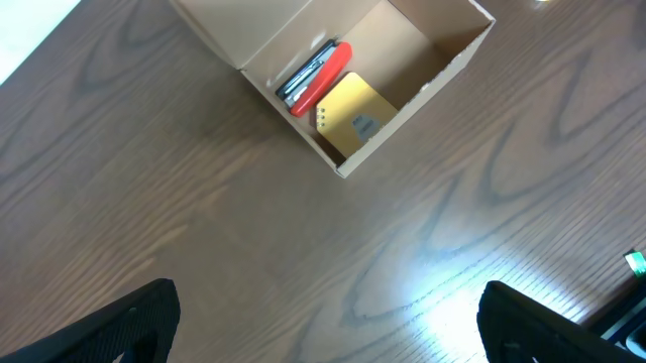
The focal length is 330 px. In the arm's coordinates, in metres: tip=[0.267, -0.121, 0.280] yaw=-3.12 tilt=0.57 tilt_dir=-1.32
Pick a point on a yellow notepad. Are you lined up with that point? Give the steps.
Yellow notepad: pixel (355, 111)
Where the gripper would land: (359, 235)
Offset right in the image ≈ -0.004 m
Offset up in the image ≈ 0.143 m
Image right, in the arm's axes = (cos(yaw), sin(yaw)) = (cos(-3.12), sin(-3.12)) = (-1.000, -0.022)
Image up, in the arm's axes = (-sin(yaw), cos(yaw)) = (0.022, -1.000)
Move = offset right × image right + offset up × image up = -0.004 × (-1.000, -0.022) + 0.143 × (0.022, -1.000) = (0.007, -0.143) m
Target = tip + move = (0.267, -0.121) + (0.007, -0.143) = (0.274, -0.264) m
Distance to move = √(0.007² + (-0.143)²) = 0.143 m
Lined up (within 0.02 m)? 0.143 ≥ 0.02, so no
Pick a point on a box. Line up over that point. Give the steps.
Box: pixel (416, 38)
Where the gripper would land: (359, 235)
Offset right in the image ≈ 0.067 m
Offset up in the image ≈ 0.234 m
Image right, in the arm's axes = (cos(yaw), sin(yaw)) = (cos(-3.12), sin(-3.12)) = (-1.000, -0.022)
Image up, in the arm's axes = (-sin(yaw), cos(yaw)) = (0.022, -1.000)
Move = offset right × image right + offset up × image up = 0.067 × (-1.000, -0.022) + 0.234 × (0.022, -1.000) = (-0.062, -0.235) m
Target = tip + move = (0.267, -0.121) + (-0.062, -0.235) = (0.205, -0.356) m
Distance to move = √((-0.062)² + (-0.235)²) = 0.243 m
Already lined up (within 0.02 m)? 0.243 ≥ 0.02, so no
